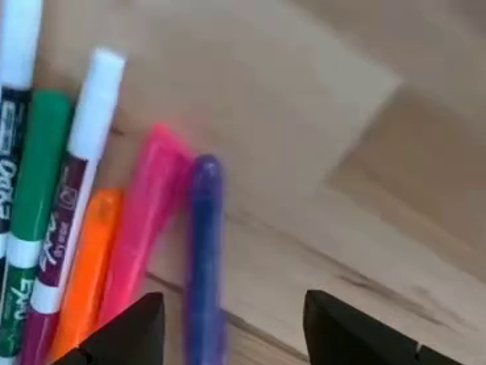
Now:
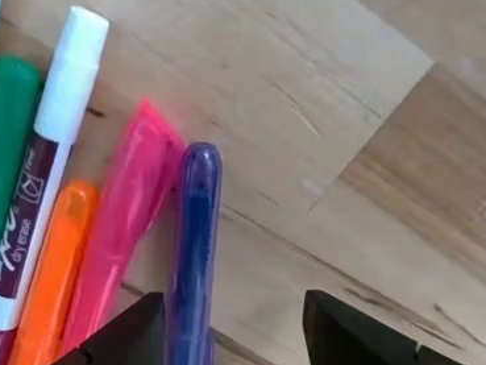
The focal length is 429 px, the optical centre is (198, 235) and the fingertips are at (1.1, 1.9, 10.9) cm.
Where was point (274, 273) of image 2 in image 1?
[275, 261]
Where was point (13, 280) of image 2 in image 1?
[56, 271]
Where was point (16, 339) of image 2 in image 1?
[59, 320]
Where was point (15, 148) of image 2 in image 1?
[53, 164]
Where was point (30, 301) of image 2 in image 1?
[70, 289]
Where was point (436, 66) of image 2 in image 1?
[406, 86]
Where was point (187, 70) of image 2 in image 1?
[193, 95]
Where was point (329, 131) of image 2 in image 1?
[315, 140]
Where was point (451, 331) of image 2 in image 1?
[434, 310]
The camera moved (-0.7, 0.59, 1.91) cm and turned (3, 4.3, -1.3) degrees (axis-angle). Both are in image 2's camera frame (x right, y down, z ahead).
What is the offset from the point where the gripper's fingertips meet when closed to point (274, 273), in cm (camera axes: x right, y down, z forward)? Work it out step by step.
Same point in image 1: (275, 261)
Lens distortion: small
Corrected for the turn = (275, 261) rotated by (-3, -4.3, 1.3) degrees = (242, 285)
Parallax in x = 242 - 274 = -32 px
Pixels from centre = 242 - 198 = 44 px
Depth = (focal length * move right - pixels from centre * move ahead) / parallax = (429 * (-0.7) - 44 * 1.91) / (-32) = (-300.3 - 84.04) / (-32) = -384.34 / (-32) = 12.0 cm
Right of the camera = (x - centre x) * depth / focal length = (274 - 198) * 12.0 / 429 = 2.1 cm
Down from the camera = (y - centre y) * depth / focal length = (273 - 235) * 12.0 / 429 = 1.1 cm
From the fingertips = (right, down, depth) - fingertips = (2.1, 1.1, 12.0) - (1.1, 1.9, 10.9) = (1.0, -0.8, 1.1) cm
Between the fingers? maybe
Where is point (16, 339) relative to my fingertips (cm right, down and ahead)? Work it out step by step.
Same point in image 1: (59, 320)
Lens distortion: small
Corrected for the turn = (59, 320) rotated by (-3, -4.3, 1.3) degrees = (18, 343)
Parallax in y = 343 - 339 = 4 px, too small to triangulate
Depth by eye ~ 12.8 cm
Right of the camera = (x - centre x) * depth / focal length = (16 - 198) * 12.8 / 429 = -5.4 cm
Down from the camera = (y - centre y) * depth / focal length = (339 - 235) * 12.8 / 429 = 3.1 cm
From the fingertips = (right, down, depth) - fingertips = (-5.4, 3.1, 12.8) - (1.1, 1.9, 10.9) = (-6.5, 1.2, 1.9) cm
Between the fingers? no
